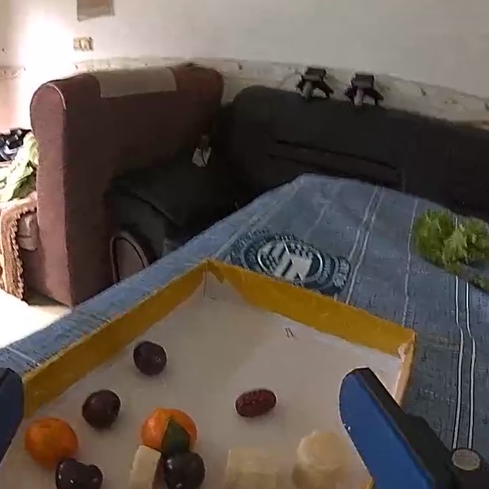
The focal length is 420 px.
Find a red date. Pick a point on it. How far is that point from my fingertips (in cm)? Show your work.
Where the fingertips would meet: pixel (182, 363), depth ≈ 13.1 cm
Red date: pixel (256, 403), depth ≈ 28.7 cm
Forward = object depth - fingertip depth = 28.7 - 13.1 = 15.6 cm
Right of the fingertips ≈ 5.4 cm
Down from the fingertips ≈ 7.4 cm
Straight-line distance = √(forward² + right² + down²) = √(15.6² + 5.4² + 7.4²) = 18.1 cm
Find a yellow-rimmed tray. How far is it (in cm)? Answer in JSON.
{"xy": [310, 304], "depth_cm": 38.0}
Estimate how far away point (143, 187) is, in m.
1.453
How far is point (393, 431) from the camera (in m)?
0.077
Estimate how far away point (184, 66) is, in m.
1.710
